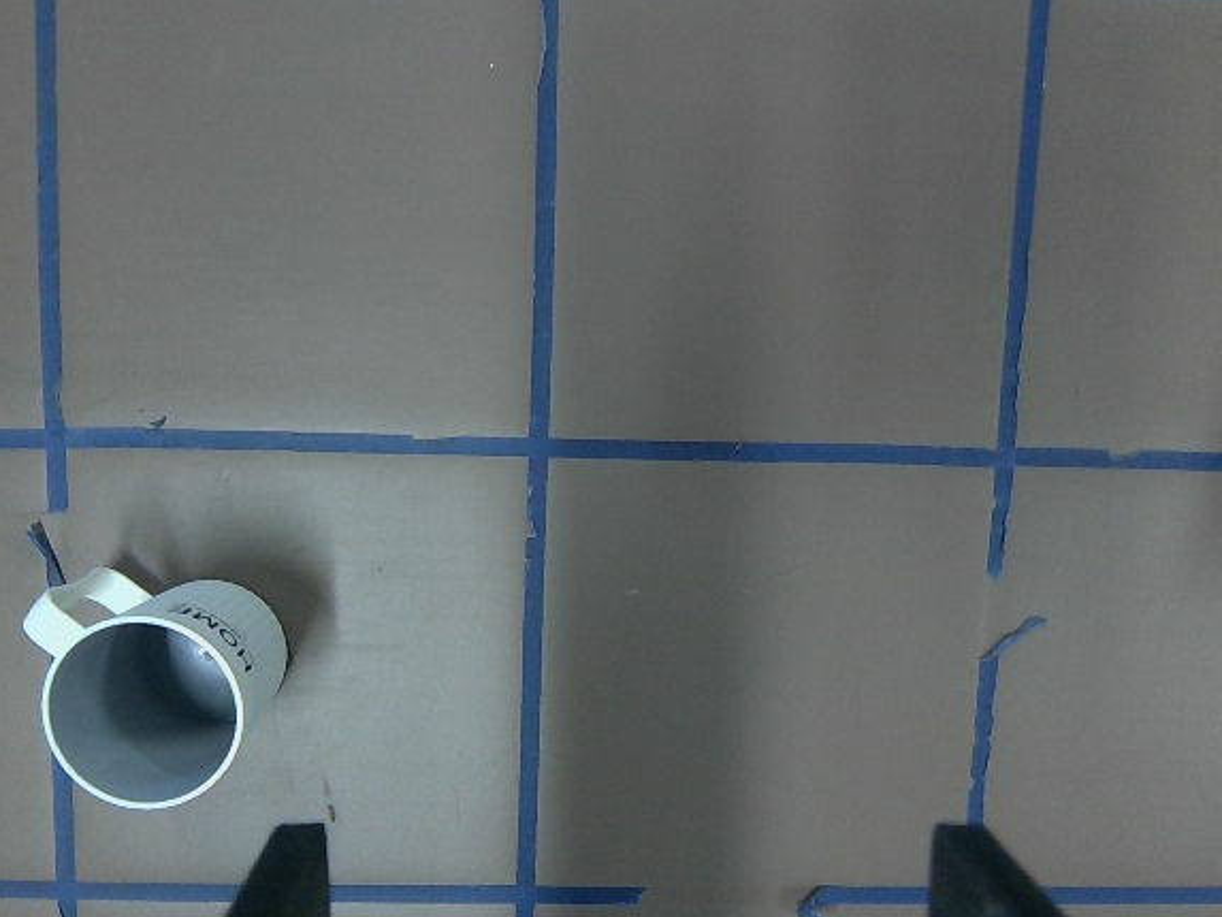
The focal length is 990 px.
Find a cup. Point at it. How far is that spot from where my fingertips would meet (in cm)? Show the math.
Where the fingertips would meet: pixel (622, 849), depth ≈ 16.0 cm
Cup: pixel (158, 687), depth ≈ 51.0 cm
Ahead = object depth − fingertip depth = 51.0 − 16.0 = 35.0 cm
Right of the fingertips ≈ -21.2 cm
Down from the fingertips ≈ 4.2 cm
Distance = √(ahead² + right² + down²) = √(35.0² + (-21.2)² + 4.2²) = 41.1 cm
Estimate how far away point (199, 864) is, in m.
0.522
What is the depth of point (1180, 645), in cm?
52.7
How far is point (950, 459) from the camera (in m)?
0.512
